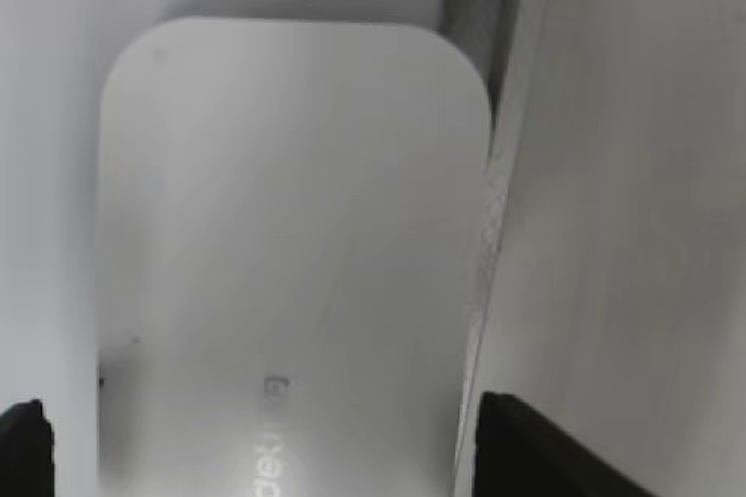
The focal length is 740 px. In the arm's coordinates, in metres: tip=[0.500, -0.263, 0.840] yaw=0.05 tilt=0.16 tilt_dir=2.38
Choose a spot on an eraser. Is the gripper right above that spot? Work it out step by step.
Eraser: at (288, 366)
Going straight down, the gripper lands at: (261, 440)
Gap right in the picture ≈ 0.004 m
Gap up in the picture ≈ 0.013 m
Picture right, in the arm's axes = (cos(yaw), sin(yaw)) = (cos(0.05), sin(0.05)) = (0.999, 0.050)
Picture up, in the arm's axes = (-sin(yaw), cos(yaw)) = (-0.050, 0.999)
Move = gap right * picture right + gap up * picture up = 0.004 * (0.999, 0.050) + 0.013 * (-0.050, 0.999) = (0.003, 0.013) m
Goal = tip + move = (0.500, -0.263) + (0.003, 0.013) = (0.503, -0.250) m
Distance to move = sqrt(0.003^2 + 0.013^2) = 0.013 m
Lined up (within 0.02 m)? 0.013 < 0.02, so yes
